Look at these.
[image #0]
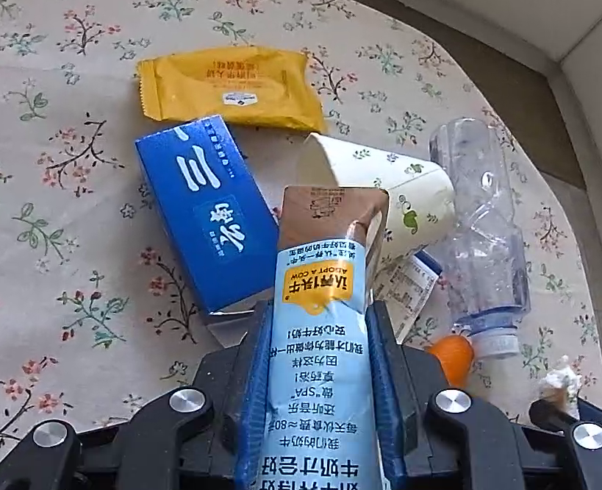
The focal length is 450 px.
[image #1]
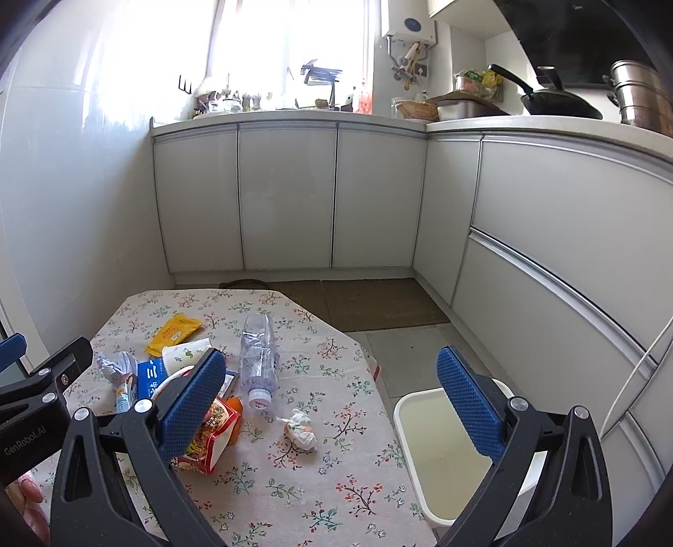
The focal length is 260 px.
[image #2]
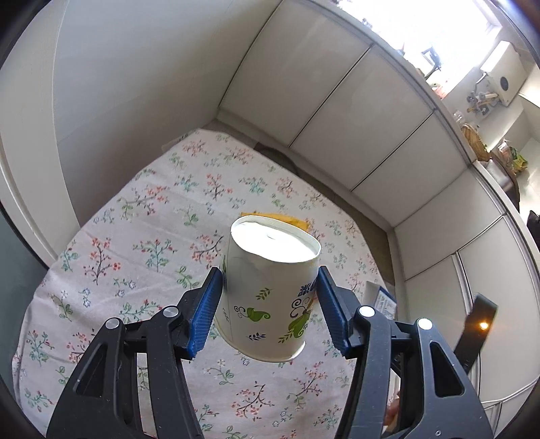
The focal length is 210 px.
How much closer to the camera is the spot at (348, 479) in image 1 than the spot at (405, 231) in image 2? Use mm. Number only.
788

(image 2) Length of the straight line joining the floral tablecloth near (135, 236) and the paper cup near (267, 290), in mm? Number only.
215

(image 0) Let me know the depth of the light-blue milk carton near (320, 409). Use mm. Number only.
92

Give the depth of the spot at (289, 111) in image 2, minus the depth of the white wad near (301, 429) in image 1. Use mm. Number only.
535

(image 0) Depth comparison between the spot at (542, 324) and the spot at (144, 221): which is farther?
spot at (542, 324)

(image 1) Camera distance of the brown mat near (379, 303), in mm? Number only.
1083

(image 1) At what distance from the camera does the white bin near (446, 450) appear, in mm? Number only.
422

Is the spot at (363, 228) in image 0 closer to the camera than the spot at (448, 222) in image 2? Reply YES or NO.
YES

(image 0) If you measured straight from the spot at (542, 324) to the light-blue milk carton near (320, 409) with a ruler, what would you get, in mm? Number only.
311

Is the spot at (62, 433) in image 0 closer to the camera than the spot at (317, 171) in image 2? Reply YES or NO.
YES

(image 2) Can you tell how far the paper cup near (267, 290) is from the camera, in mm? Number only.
96

